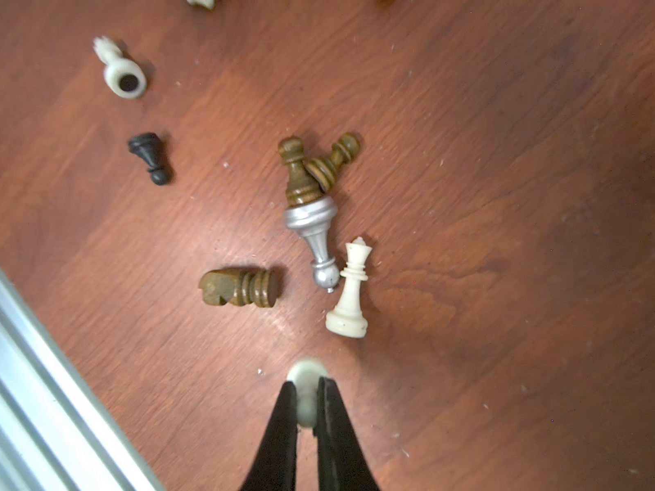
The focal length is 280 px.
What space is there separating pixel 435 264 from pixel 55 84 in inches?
8.67

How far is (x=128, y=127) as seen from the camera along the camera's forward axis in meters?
0.141

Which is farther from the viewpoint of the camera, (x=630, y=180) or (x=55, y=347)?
(x=55, y=347)

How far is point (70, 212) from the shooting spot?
14.6 centimetres

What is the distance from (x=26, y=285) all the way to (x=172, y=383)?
10.2 centimetres

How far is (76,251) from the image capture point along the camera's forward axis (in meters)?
0.147

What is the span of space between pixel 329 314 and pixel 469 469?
0.100 metres

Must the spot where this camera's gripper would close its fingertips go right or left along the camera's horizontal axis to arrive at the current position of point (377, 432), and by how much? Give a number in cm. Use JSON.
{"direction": "right", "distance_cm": 2.9}

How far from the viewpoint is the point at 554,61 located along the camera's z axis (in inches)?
5.10

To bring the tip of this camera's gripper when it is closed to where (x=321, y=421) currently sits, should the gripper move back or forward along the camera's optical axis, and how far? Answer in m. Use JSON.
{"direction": "back", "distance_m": 0.018}

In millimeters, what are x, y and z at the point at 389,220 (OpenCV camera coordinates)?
(30, -12, 137)

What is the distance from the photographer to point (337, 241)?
0.455ft

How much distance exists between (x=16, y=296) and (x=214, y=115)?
15.6cm

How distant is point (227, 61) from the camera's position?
0.449 feet

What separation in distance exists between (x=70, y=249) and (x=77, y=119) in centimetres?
6.7

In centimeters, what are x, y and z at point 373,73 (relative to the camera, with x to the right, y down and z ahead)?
(2.2, -7.8, 13.4)

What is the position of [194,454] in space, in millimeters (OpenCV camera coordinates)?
(-74, 107, 149)

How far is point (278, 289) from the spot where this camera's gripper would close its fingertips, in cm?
5.8

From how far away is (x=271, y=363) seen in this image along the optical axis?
0.143 m

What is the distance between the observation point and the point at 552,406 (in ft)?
0.446

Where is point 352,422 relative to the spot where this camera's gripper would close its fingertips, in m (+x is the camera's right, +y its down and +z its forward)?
(0.017, 0.034, 0.046)

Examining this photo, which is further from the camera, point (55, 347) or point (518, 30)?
point (55, 347)

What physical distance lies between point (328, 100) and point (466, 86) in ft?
0.212

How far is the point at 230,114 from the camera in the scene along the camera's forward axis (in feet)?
0.453
